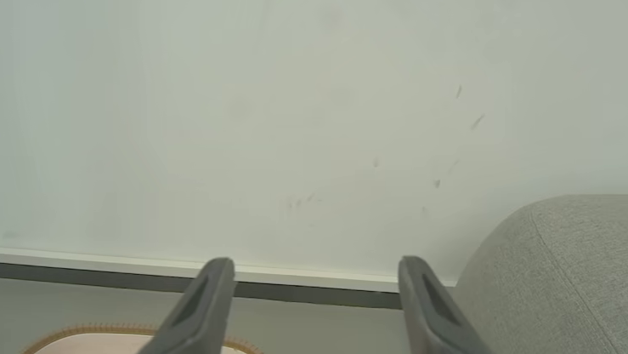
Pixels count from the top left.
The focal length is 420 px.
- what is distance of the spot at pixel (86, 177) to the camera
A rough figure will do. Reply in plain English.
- That's 63 centimeters.
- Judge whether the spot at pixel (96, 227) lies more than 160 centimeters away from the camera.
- Nope
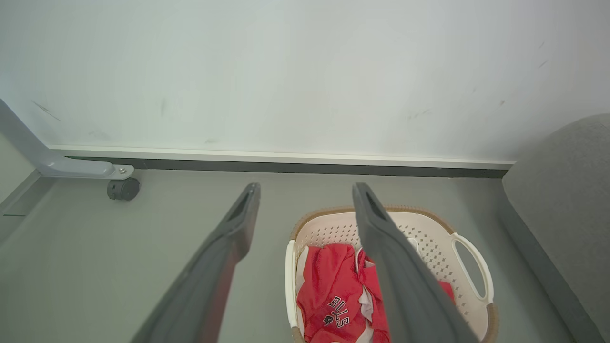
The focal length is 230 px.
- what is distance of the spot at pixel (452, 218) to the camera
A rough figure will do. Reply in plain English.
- That's 60 centimeters.
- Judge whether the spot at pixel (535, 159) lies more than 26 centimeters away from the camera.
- Yep
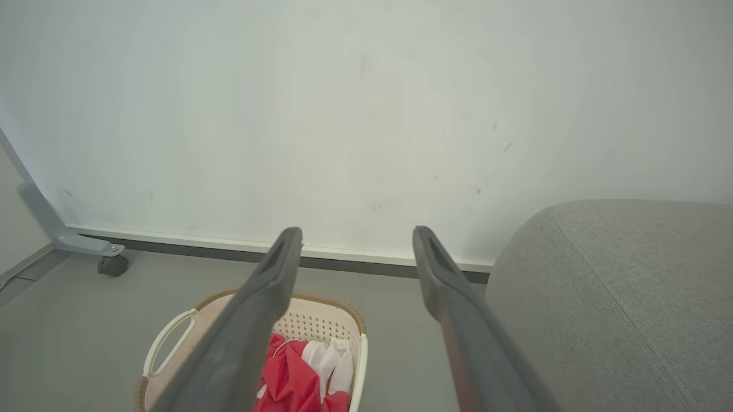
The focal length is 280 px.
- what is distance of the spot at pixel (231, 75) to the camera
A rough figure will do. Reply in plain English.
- That's 49 centimeters.
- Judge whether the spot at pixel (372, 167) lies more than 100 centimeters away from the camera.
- Nope
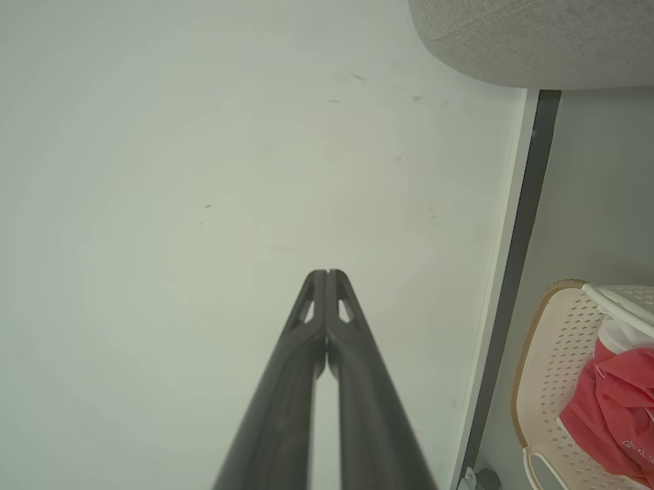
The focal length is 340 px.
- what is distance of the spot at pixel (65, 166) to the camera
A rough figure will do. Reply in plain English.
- That's 52 centimeters.
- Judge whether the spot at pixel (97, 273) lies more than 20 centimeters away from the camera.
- Yep
